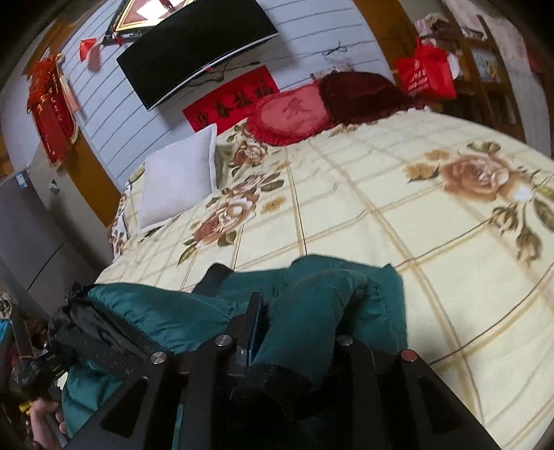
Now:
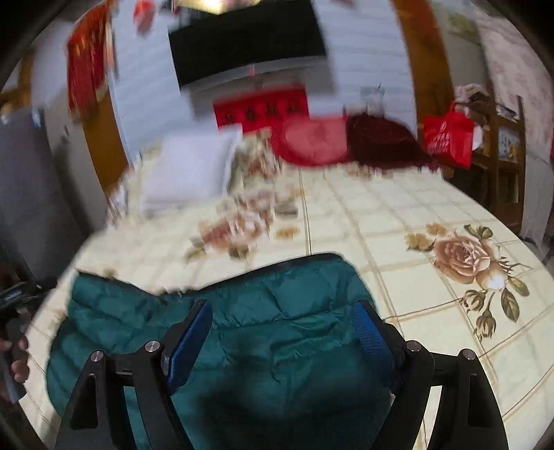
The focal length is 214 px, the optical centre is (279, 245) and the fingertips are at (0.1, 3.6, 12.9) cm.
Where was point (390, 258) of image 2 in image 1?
[390, 196]
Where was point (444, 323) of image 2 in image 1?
[478, 254]
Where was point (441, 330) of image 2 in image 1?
[476, 263]
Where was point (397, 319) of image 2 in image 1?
[416, 262]
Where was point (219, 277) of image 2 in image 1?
[207, 268]
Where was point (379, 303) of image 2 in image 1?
[387, 248]
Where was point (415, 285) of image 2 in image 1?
[428, 217]
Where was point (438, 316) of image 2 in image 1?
[467, 247]
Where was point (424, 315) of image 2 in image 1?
[450, 249]
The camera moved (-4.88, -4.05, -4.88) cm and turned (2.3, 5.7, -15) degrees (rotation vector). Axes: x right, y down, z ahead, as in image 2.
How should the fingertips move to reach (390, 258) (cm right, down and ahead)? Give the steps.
Same point in image 1: (390, 196)
Lens distortion: too large to triangulate
Depth by eye ≈ 32.3 cm
Right of the camera ≈ 18.5 cm
Down from the camera ≈ 2.1 cm
Offset = (right, down, depth) - fingertips = (18.5, 2.1, 32.3) - (0.1, 3.6, 12.9) = (18.4, -1.5, 19.4) cm
Is that point where the fingertips would close? no
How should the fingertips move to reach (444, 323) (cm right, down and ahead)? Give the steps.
Same point in image 1: (478, 254)
Lens distortion: too large to triangulate
Depth by eye ≈ 19.9 cm
Right of the camera ≈ 21.2 cm
Down from the camera ≈ 9.9 cm
Offset = (right, down, depth) - fingertips = (21.2, 9.9, 19.9) - (0.1, 3.6, 12.9) = (21.1, 6.3, 7.0) cm
Is that point where the fingertips would close? no
